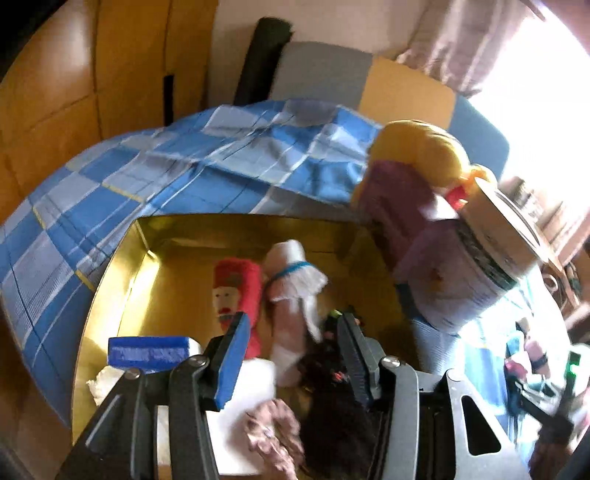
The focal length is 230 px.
1. The surface at (273, 119) vs the surface at (197, 100): is the first one farther from the camera?
nope
2. In this image, is the surface at (172, 126) over 0.94 meters away from the camera?
nope
3. Where along the depth axis is the surface at (215, 322), counting from the camera in m?
about 0.204 meters
4. Which one is less deep in the scene, the surface at (298, 234) or the surface at (409, 336)?
the surface at (409, 336)
